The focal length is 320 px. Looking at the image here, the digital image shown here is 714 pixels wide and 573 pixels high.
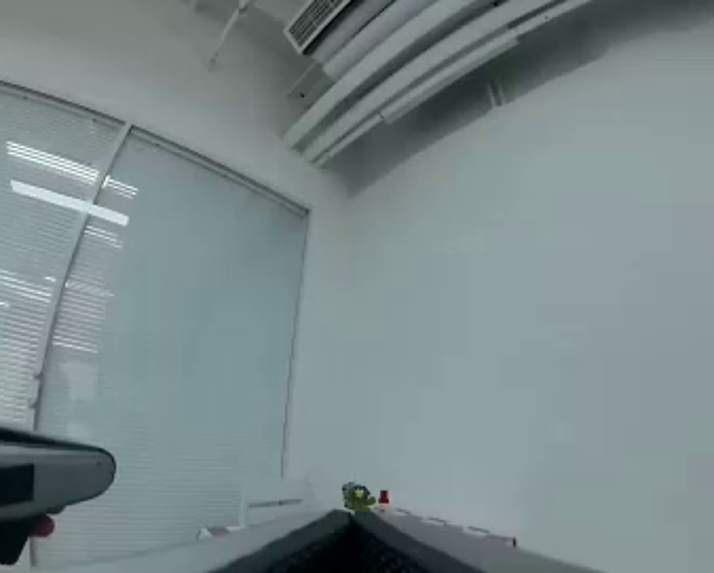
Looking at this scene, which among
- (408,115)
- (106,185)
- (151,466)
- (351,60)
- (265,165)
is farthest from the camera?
(408,115)

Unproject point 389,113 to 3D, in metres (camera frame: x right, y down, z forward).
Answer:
(0.177, -0.959, 1.712)

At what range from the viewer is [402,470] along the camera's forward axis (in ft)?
3.85

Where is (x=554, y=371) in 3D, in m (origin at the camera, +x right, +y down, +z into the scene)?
(0.651, 0.254, 0.921)

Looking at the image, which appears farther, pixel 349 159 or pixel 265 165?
pixel 349 159

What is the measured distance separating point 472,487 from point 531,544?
0.928 ft

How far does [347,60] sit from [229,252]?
114.8cm

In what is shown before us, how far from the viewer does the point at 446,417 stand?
1.14 meters

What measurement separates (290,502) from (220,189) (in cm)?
160.4

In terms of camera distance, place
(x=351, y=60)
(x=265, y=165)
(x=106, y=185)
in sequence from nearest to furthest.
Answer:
(x=106, y=185)
(x=351, y=60)
(x=265, y=165)

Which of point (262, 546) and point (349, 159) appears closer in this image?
point (262, 546)

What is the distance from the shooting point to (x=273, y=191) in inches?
70.37

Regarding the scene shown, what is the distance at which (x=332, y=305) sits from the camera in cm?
185.3

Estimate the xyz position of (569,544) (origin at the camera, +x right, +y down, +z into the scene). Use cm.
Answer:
(65.3, 73.5, 64.8)

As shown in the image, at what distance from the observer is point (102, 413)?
935 mm

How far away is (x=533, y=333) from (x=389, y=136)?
5.483 ft

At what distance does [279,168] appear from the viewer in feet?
6.19

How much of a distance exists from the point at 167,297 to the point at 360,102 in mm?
1394

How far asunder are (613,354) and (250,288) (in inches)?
59.66

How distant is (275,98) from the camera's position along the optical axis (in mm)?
2033

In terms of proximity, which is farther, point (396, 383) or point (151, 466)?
point (396, 383)

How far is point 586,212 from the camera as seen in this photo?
102.7 cm

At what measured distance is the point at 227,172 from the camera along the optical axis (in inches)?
64.06
